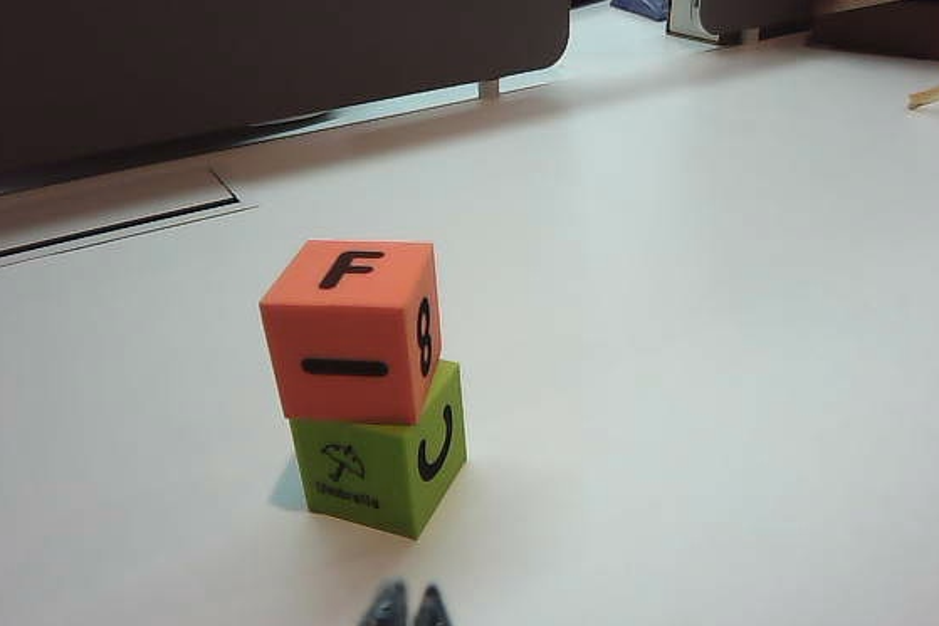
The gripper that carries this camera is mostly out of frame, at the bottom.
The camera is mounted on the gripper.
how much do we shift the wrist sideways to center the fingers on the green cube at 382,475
From here, 3.2 centimetres left.
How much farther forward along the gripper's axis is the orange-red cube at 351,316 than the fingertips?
16.0 centimetres.
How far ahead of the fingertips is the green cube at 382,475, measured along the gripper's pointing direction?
15.7 centimetres from the fingertips.
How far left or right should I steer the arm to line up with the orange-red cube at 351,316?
Roughly 3.9 centimetres left for the orange-red cube at 351,316.
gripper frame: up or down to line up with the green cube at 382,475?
In gripper coordinates, the vertical direction toward the green cube at 382,475 is down.
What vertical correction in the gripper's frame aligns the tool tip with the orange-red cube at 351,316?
The gripper's vertical error to the orange-red cube at 351,316, expressed in its own frame, is 4.8 centimetres down.
